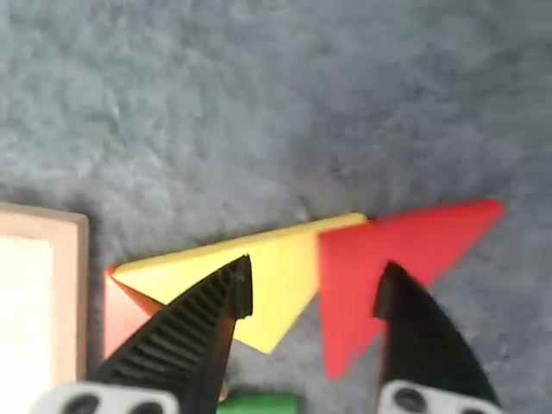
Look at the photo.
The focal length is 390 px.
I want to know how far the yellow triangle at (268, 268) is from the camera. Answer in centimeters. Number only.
15
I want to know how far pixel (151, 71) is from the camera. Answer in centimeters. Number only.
13
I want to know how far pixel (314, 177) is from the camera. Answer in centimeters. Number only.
14
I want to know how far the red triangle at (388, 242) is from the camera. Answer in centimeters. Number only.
14
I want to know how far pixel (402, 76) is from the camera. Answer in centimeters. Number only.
13
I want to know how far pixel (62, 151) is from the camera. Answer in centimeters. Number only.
14
